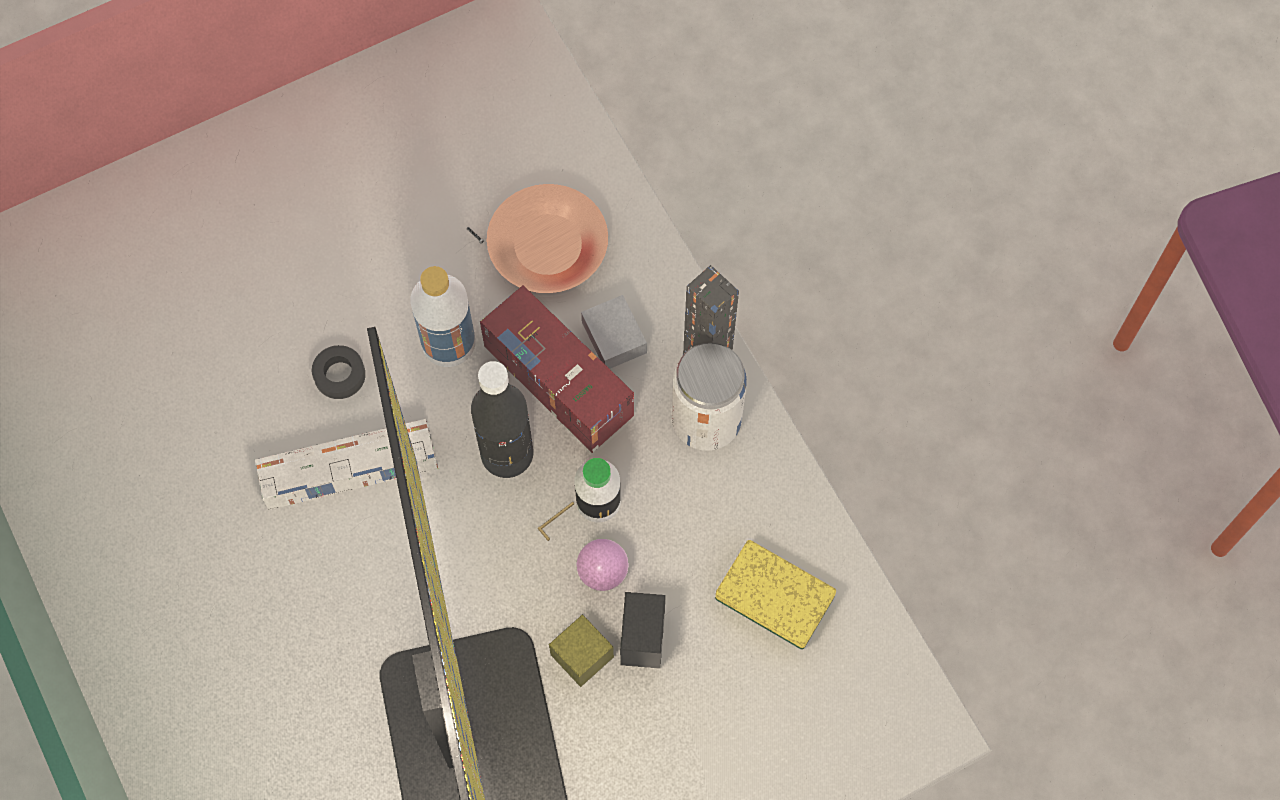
The sponge at pixel <775, 594> measures 8 centimeters across.
The physical width of the ball comes out to 5 centimeters.
From where the picture was taken, the sponge at pixel <775, 594> is about 214 centimeters away.
The longest visible dimension of the sponge at pixel <775, 594> is 11 centimeters.
